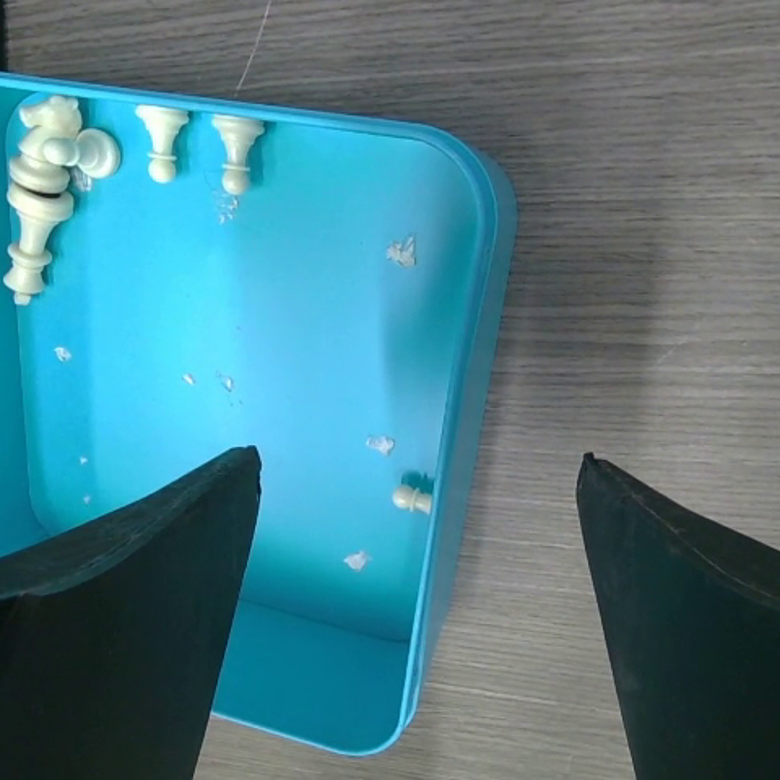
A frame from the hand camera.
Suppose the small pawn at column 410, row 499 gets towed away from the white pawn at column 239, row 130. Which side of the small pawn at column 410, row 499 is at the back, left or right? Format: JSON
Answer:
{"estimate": "left"}
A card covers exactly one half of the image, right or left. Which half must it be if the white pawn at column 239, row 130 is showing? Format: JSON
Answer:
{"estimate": "right"}
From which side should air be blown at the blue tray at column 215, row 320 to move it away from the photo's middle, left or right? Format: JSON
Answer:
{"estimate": "right"}
